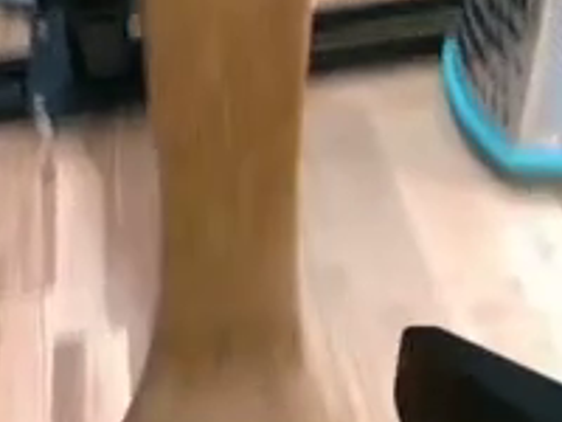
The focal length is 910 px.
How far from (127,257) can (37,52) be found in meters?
0.23

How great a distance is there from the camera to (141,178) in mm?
631

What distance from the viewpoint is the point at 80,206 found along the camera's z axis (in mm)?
610

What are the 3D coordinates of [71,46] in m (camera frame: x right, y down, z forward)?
(-0.161, -0.126, 0.679)

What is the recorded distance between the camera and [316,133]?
66.2 cm

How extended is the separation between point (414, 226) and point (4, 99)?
0.32 metres

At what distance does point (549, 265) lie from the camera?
1.838 ft

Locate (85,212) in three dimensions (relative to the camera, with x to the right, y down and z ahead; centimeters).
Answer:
(-13.4, 0.1, 60.8)

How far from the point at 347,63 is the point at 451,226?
0.19 metres

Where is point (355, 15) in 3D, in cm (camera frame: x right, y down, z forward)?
(5.5, -15.5, 74.8)

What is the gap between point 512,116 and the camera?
0.60 metres

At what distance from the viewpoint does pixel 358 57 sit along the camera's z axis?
71.9 cm

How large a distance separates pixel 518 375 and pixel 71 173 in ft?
1.87

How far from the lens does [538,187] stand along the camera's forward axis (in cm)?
61.2

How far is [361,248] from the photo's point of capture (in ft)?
1.88

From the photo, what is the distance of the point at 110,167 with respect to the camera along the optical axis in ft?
2.11

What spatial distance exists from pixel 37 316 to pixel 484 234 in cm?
27.4
